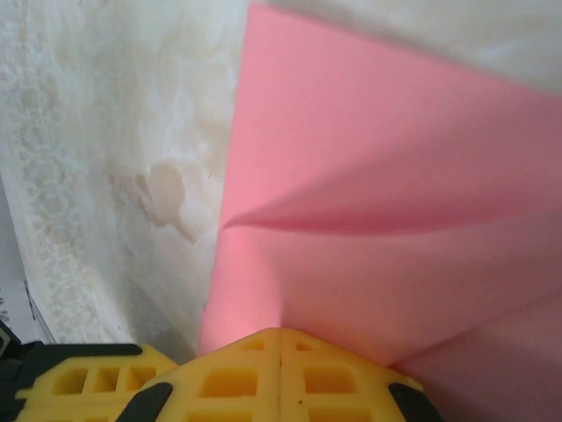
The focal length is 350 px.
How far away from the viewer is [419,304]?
63 mm

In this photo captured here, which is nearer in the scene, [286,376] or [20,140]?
[286,376]

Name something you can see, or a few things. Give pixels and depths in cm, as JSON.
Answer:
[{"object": "paper", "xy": [378, 168], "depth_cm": 6.3}]

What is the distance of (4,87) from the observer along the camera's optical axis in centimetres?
30.5

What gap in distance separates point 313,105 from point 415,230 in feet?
0.104

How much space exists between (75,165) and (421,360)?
0.686 feet

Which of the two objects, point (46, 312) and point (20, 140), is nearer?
point (20, 140)

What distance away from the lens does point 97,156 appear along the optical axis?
0.170 m

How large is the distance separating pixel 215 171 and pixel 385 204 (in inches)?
2.11

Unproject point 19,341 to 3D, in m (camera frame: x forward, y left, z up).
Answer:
(0.153, 0.117, -0.057)

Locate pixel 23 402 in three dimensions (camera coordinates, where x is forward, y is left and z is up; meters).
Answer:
(0.111, 0.083, -0.061)

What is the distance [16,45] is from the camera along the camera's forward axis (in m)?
0.240

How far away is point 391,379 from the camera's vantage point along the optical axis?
0.064m

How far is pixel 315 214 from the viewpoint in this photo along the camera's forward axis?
76 millimetres

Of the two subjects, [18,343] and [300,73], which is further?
[18,343]

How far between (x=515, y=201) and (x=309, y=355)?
0.049 m

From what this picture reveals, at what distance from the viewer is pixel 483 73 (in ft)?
0.158

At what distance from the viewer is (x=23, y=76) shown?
0.246m
